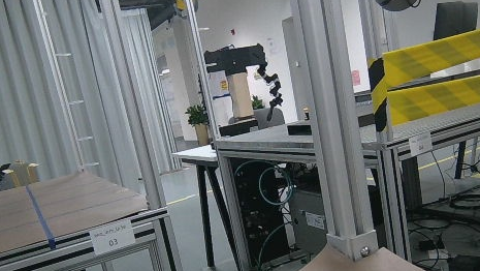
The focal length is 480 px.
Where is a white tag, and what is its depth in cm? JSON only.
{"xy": [114, 239], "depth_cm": 95.8}
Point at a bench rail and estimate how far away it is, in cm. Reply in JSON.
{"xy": [31, 268], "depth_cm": 88.5}
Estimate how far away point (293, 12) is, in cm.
41.3
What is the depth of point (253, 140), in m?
2.018
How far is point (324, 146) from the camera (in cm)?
42.1
